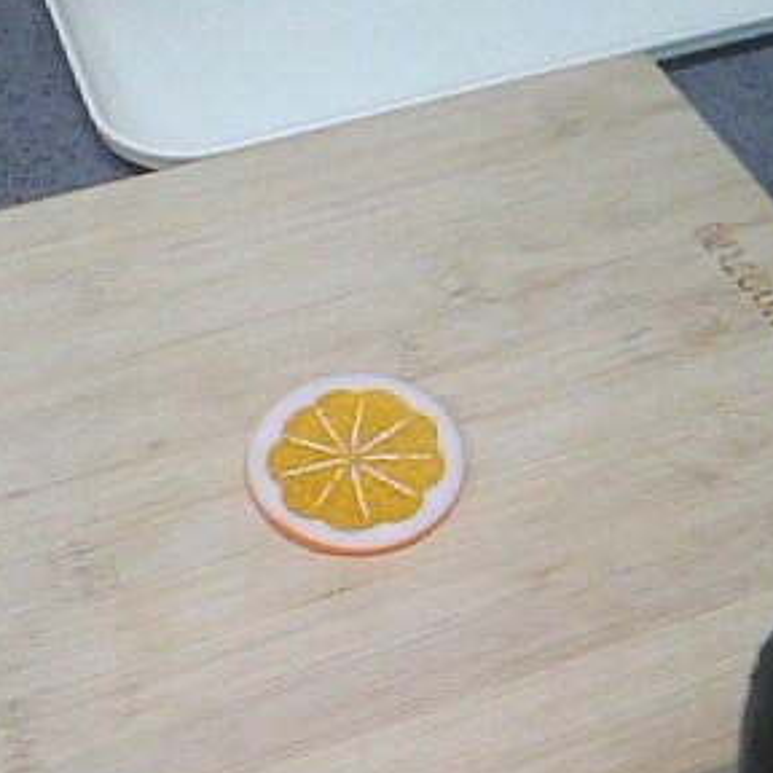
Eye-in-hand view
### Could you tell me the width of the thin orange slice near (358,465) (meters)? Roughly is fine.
about 0.06 meters

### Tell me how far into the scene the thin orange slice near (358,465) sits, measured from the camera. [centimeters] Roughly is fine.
about 34 centimeters

